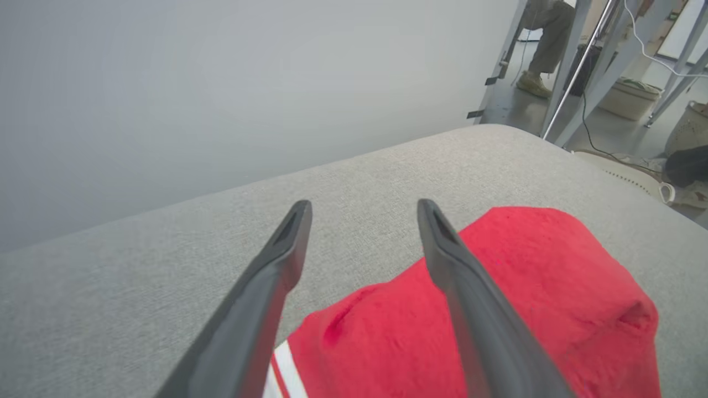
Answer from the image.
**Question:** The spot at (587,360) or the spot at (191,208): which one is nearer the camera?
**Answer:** the spot at (587,360)

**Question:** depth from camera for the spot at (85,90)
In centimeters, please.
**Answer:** 36.0 centimetres

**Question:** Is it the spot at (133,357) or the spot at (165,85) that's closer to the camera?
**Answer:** the spot at (133,357)

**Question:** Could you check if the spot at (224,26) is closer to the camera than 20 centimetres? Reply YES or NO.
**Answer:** NO

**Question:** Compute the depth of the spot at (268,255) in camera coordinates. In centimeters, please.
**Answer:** 7.8 centimetres

